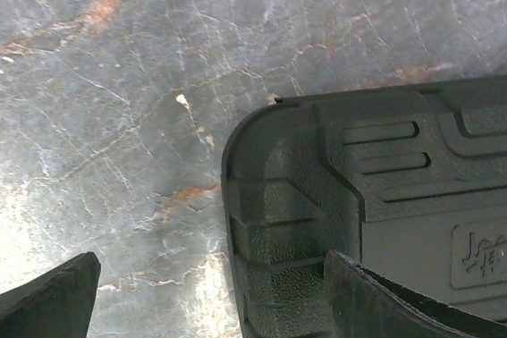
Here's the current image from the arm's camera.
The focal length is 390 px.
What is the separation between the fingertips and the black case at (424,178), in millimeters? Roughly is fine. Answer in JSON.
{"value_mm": 89}
